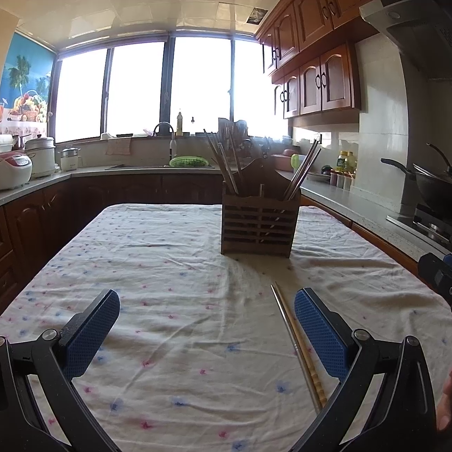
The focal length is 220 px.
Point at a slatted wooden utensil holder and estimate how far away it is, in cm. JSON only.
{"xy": [258, 223], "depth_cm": 38.5}
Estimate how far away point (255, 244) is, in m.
0.403
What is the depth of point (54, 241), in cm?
115.0
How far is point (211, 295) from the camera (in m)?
0.290
